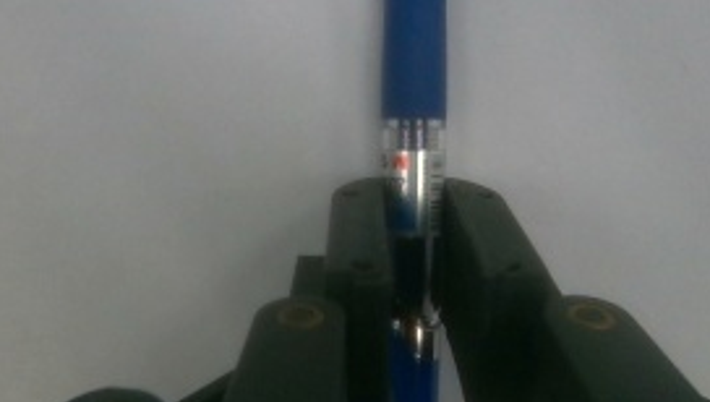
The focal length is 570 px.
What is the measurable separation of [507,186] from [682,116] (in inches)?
1.49

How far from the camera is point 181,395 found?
11.6cm

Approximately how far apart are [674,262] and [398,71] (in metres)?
0.07

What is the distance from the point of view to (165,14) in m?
0.11

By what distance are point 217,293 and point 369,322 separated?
5.2cm

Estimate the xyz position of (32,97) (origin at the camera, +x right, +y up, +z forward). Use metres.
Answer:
(-0.062, 0.020, 0.108)

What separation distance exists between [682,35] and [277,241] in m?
0.09

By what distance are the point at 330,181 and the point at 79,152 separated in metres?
0.05

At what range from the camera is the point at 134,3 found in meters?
0.11

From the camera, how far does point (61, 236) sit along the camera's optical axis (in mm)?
112

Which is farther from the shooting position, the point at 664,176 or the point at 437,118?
the point at 664,176

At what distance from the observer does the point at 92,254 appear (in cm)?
11.2

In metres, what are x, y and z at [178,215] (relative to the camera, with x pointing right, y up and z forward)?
(-0.034, -0.003, 0.112)

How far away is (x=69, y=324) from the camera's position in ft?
0.37

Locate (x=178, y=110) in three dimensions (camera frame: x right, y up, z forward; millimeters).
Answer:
(-34, 17, 109)

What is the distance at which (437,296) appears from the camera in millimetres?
89

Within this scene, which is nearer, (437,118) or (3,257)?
(437,118)

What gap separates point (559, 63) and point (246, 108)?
0.203 feet

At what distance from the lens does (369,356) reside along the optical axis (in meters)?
0.07

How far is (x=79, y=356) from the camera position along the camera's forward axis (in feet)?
0.38

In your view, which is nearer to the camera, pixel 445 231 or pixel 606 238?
pixel 445 231
